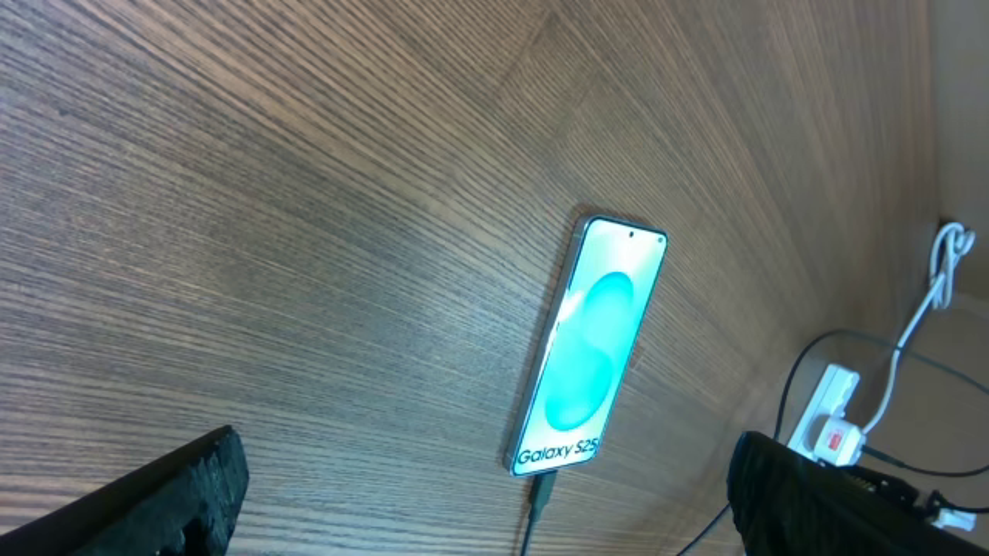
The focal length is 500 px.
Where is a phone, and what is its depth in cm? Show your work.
Position in the image: (615, 254)
Edges: (549, 468), (625, 223)
Size in the image = √((625 - 549)² + (468 - 223)²) = 257 px
Actual size ≈ 14.3 cm
Depth = focal length × actual size / size in the image = 500 × 14.3 / 257 = 27.8 cm
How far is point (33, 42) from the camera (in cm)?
11.5
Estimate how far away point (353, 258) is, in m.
0.180
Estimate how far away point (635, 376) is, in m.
0.323
